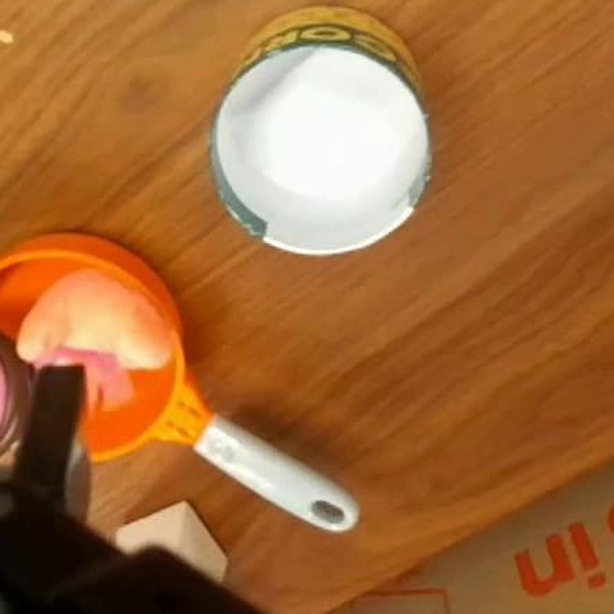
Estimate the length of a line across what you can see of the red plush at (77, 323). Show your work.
True span ≈ 4.4 cm
Edge pixels: (39, 298), (147, 369)
Span in the image = √((147 - 39)² + (369 - 298)²) = 129 px
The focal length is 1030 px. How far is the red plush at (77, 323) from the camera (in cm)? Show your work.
Depth = focal length · true span / span in the image = 1030 · 4.4 / 129 = 35.1 cm
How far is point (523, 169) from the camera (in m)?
0.345
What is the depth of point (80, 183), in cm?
37.5
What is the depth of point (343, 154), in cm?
30.2
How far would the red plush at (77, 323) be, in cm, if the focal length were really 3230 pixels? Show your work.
Depth = focal length · true span / span in the image = 3230 · 4.4 / 129 = 110.2 cm
